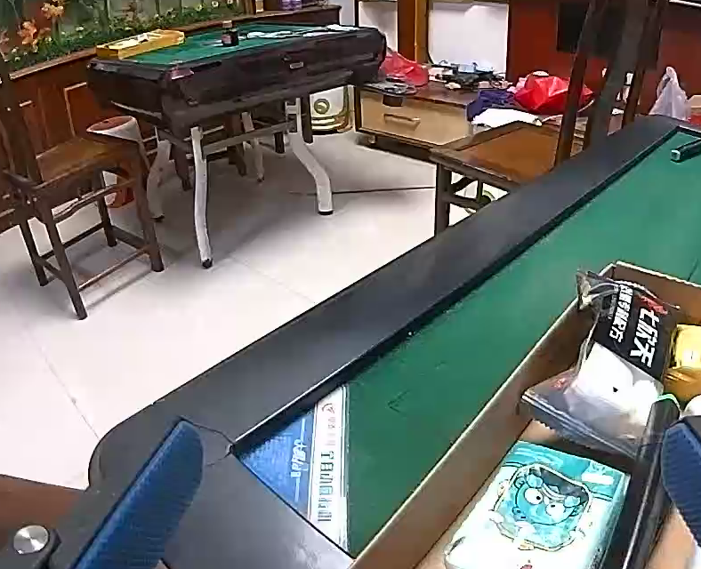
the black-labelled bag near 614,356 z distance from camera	0.25m
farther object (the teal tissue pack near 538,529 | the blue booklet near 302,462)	the blue booklet
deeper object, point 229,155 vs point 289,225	point 229,155
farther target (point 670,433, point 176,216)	point 176,216
